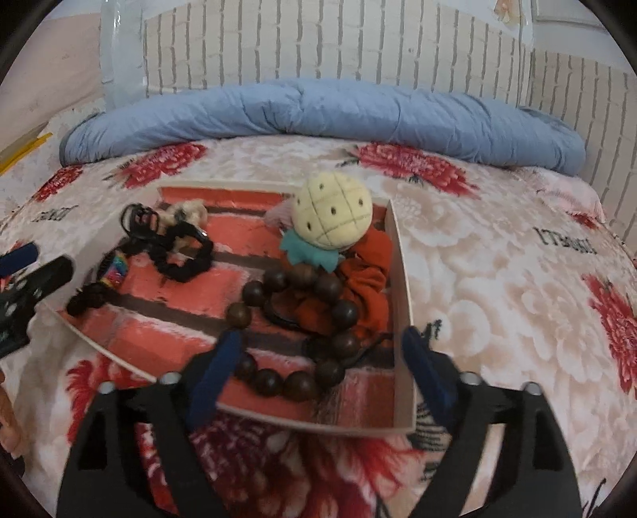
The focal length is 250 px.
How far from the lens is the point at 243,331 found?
0.172 meters

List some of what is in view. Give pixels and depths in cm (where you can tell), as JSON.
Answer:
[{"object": "shallow tray", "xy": [402, 279], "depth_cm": 18.2}, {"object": "flowered bed", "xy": [498, 259], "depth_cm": 23.7}, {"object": "wooden bead bracelet", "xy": [295, 331]}]

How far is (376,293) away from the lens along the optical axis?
159 millimetres

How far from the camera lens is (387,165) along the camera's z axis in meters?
0.434

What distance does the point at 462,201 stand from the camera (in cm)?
34.2

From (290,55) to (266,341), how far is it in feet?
3.385

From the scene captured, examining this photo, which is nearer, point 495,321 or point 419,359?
point 419,359

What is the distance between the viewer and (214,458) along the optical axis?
101 mm

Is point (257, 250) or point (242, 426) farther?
point (257, 250)

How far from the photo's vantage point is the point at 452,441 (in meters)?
0.044

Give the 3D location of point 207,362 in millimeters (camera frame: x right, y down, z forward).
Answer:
(-42, 37, 79)

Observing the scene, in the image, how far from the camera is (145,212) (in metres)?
0.208

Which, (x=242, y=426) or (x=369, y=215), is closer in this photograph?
(x=242, y=426)

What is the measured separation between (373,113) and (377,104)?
0.121 feet

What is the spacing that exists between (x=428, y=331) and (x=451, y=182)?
343 millimetres

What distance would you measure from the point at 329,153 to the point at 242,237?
0.309 m

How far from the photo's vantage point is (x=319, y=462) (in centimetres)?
10.9

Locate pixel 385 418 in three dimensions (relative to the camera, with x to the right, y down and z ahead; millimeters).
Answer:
(42, 100, 129)
